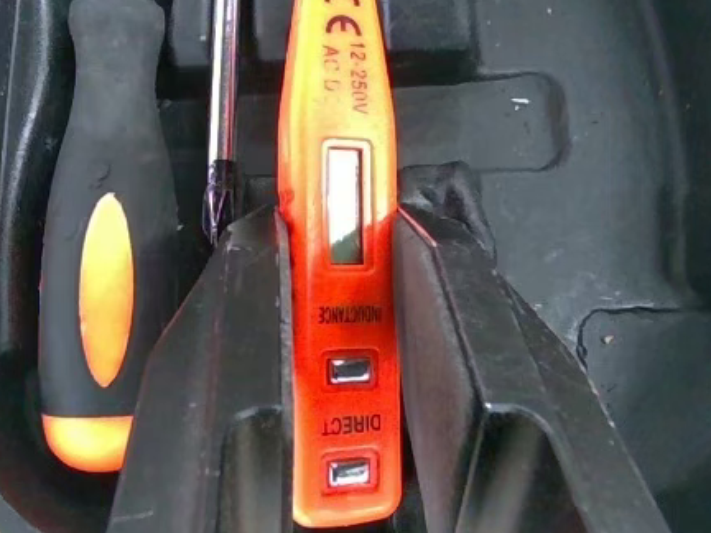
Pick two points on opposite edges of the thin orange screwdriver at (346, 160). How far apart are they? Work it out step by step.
True span ≈ 1.7 cm
Opposite edges: (278, 163), (393, 159)
Span in pixels = √((393 - 278)² + (163 - 159)²) = 115 px
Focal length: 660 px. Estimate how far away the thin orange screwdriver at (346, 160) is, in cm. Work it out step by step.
Depth = focal length × true span / span in pixels = 660 × 1.7 / 115 = 9.8 cm
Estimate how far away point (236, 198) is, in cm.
11.7
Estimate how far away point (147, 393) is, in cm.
6.3
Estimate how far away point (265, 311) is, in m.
0.070
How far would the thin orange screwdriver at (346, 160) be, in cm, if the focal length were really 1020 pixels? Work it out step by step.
Depth = focal length × true span / span in pixels = 1020 × 1.7 / 115 = 15.1 cm
